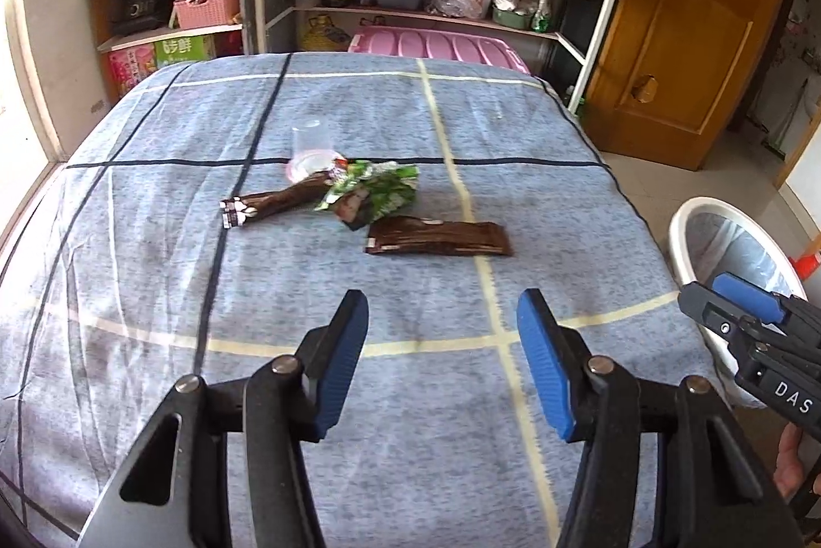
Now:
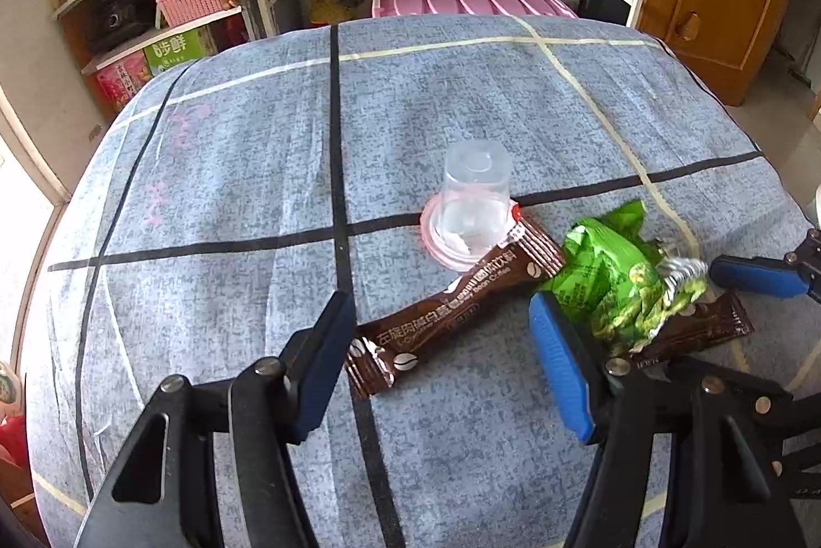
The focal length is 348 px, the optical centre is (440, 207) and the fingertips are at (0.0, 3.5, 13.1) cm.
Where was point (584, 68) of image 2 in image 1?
[449, 95]
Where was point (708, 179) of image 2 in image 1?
[513, 169]
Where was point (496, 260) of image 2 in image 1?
[313, 177]
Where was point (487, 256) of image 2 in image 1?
[310, 175]
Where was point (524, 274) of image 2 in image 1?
[323, 186]
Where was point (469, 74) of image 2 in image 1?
[358, 93]
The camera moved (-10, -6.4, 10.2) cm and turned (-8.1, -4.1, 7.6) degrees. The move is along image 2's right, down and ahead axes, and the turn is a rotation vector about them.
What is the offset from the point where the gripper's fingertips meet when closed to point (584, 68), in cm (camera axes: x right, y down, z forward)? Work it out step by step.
Same point in image 1: (449, 95)
Lens distortion: too large to triangulate
Depth ≈ 24.5 cm
Right of the camera ≈ 11.5 cm
Down from the camera ≈ -11.0 cm
From the fingertips = (right, down, depth) - fingertips = (11.5, -11.0, 24.5) - (0.0, 3.5, 13.1) = (11.5, -14.5, 11.4) cm
Between the fingers? no
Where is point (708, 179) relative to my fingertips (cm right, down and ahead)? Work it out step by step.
Same point in image 1: (513, 169)
Lens distortion: too large to triangulate
Depth ≈ 17.7 cm
Right of the camera ≈ 17.5 cm
Down from the camera ≈ -1.8 cm
From the fingertips = (right, down, depth) - fingertips = (17.5, -1.8, 17.7) - (0.0, 3.5, 13.1) = (17.5, -5.3, 4.6) cm
Between the fingers? no
